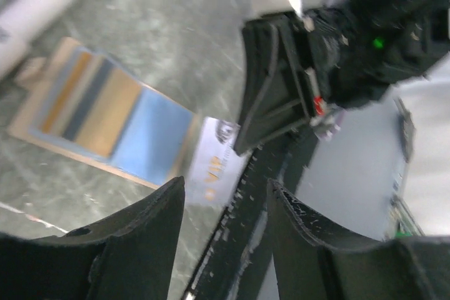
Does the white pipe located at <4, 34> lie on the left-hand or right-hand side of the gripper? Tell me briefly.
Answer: The white pipe located at <4, 34>? left.
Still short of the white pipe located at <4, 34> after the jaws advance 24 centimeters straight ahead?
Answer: no
